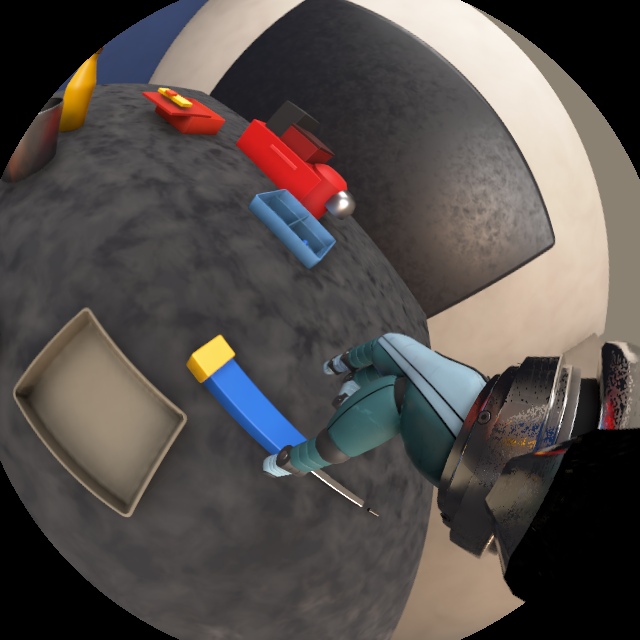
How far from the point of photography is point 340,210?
42.9 cm

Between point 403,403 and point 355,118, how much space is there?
1.08m

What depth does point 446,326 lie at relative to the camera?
144.7cm

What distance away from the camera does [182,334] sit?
0.17m

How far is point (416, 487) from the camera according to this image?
302mm

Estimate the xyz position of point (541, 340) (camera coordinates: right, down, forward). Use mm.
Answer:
(2028, 188, 1152)

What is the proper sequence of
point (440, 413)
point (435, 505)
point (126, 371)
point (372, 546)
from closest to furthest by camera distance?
point (440, 413)
point (126, 371)
point (372, 546)
point (435, 505)

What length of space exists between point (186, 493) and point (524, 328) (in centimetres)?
212.4

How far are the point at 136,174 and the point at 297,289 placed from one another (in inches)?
12.57

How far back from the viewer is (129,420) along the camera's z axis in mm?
99

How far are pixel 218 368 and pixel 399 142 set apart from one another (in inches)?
40.97

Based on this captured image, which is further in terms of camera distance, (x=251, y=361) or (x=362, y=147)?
(x=362, y=147)

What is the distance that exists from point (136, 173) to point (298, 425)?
41.1 centimetres

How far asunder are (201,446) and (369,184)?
104.4 cm

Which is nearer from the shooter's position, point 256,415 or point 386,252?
point 256,415

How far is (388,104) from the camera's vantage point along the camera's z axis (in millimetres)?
532

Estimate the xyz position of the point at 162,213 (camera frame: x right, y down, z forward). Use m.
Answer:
(-0.199, -0.134, 0.189)

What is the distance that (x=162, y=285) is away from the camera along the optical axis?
0.17 meters

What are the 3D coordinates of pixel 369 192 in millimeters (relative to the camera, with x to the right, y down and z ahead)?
(229, -590, 833)

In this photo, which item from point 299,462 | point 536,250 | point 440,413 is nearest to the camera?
point 440,413

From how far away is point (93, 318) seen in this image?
9.0 cm

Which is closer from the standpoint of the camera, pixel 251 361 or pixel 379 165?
pixel 251 361

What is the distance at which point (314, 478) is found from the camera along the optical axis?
0.19 meters
